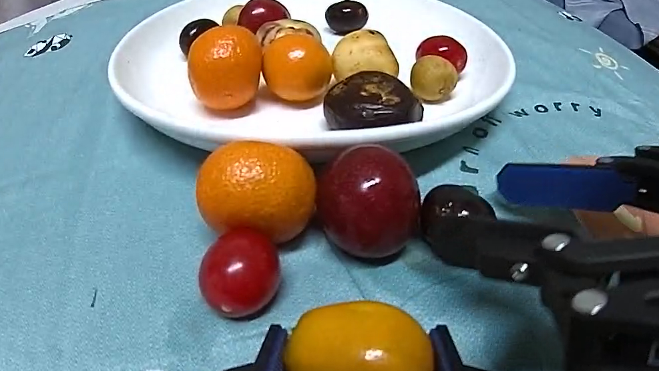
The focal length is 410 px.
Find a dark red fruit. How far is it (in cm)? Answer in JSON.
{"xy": [240, 266], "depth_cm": 12.8}
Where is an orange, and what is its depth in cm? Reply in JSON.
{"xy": [250, 184], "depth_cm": 13.4}
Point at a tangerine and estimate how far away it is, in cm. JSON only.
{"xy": [298, 69], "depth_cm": 20.0}
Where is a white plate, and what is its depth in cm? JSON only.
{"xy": [147, 67], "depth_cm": 22.5}
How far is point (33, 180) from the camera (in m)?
0.174
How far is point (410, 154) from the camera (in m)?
0.198
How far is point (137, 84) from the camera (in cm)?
20.4
